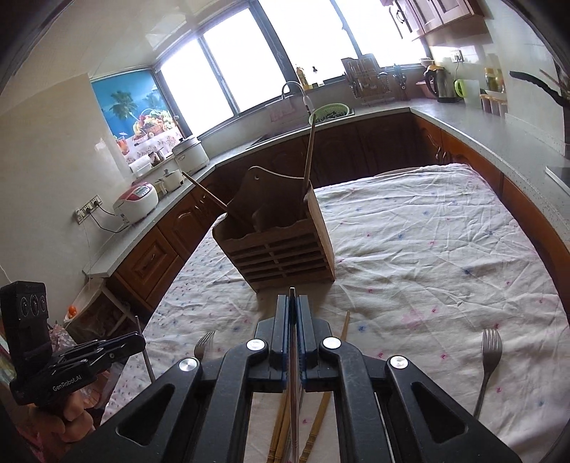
Along the camera's viewing axis, the wooden utensil holder at [281, 253] is 311 millimeters out.
The distance of the point at [342, 350] from the point at [405, 367] is about 25 millimeters.
In camera coordinates, the point at [356, 110] has a depth of 1243 millimeters.
The rice cooker at [137, 205] sits 1102 millimeters from the camera.
The camera sees the point at [342, 350] at a depth of 75 millimeters.
From the viewpoint of this photo, the point at [364, 246] is 357 millimeters away.
The point at [181, 75] is at a depth of 1678 millimeters.
From where the picture was taken, the point at [227, 315] is about 357 millimeters away.
